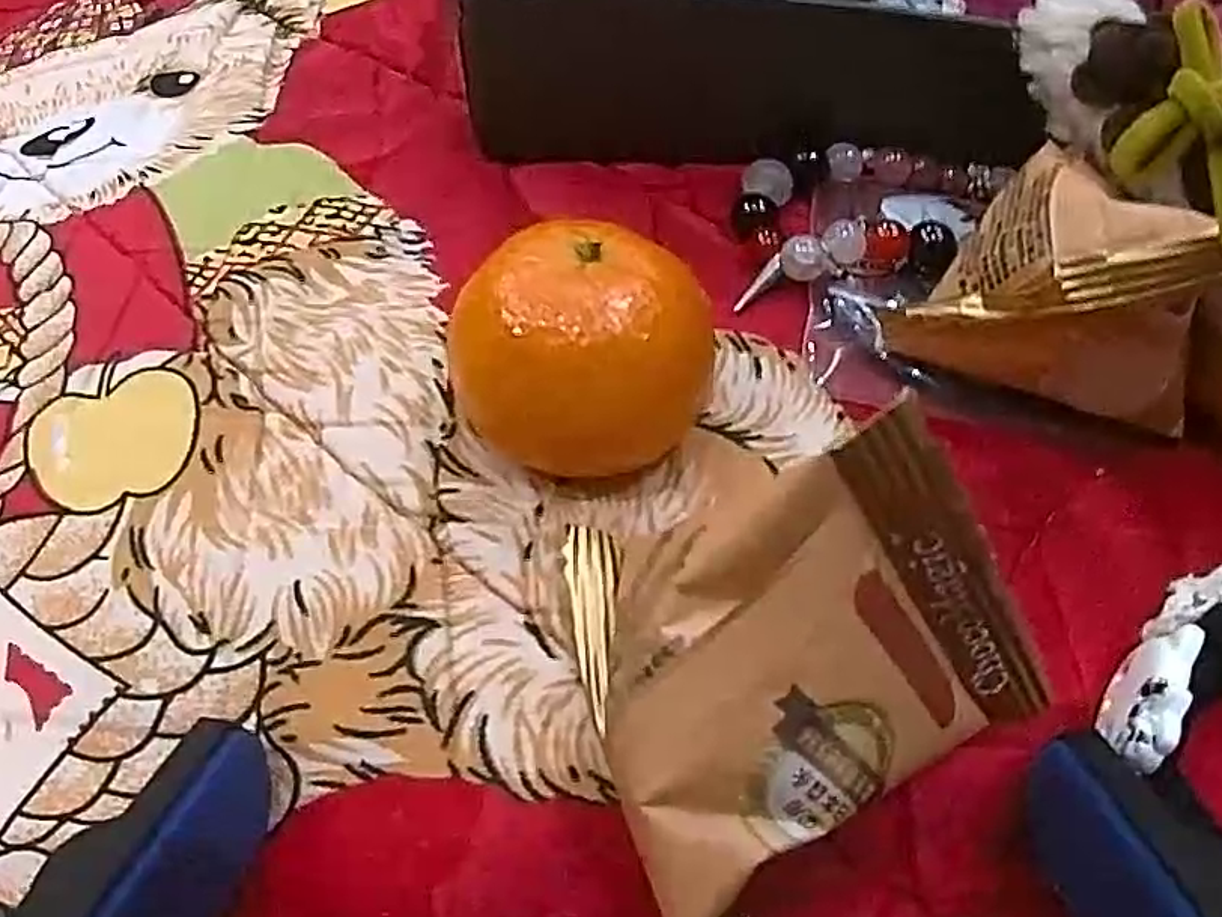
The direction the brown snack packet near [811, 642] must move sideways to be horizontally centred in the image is left.
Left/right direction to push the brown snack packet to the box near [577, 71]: left.
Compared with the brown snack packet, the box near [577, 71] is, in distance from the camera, farther.
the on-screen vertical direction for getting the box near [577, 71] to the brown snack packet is down
